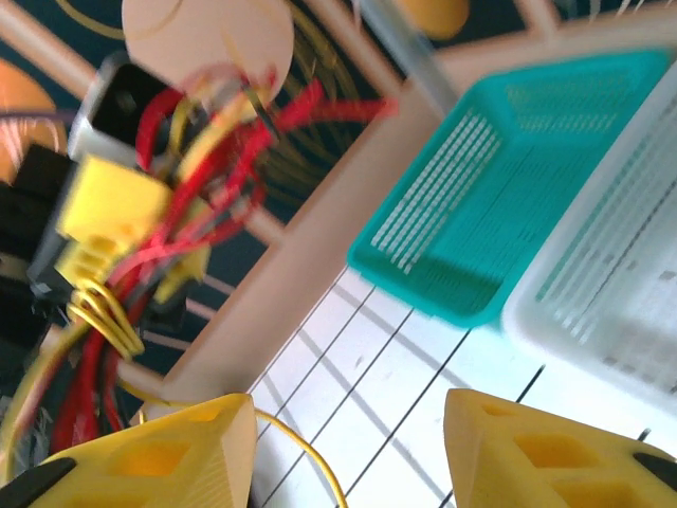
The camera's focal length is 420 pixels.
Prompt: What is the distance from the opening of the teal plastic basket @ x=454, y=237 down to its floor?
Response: roughly 10.2 cm

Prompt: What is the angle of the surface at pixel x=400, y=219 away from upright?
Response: roughly 9°

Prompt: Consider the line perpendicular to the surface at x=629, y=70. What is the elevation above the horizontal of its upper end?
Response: roughly 12°

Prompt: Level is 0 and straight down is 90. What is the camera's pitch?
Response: roughly 31°

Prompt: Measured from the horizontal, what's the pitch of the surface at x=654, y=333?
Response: roughly 1°

